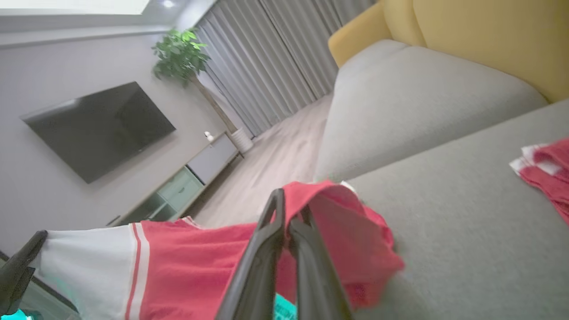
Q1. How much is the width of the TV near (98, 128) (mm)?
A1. 753 millimeters.

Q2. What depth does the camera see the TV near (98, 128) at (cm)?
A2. 209.5 centimeters.

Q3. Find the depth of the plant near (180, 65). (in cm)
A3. 301.3 centimeters.

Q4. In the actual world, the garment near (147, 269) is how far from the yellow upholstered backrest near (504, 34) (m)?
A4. 0.844 meters.

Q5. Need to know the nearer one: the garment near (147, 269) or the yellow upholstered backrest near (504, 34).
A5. The garment.

